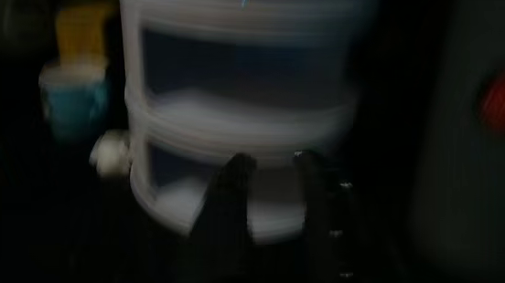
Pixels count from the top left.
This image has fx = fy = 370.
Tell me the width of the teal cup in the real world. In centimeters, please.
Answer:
8.0
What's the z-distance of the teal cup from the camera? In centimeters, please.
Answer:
46.1
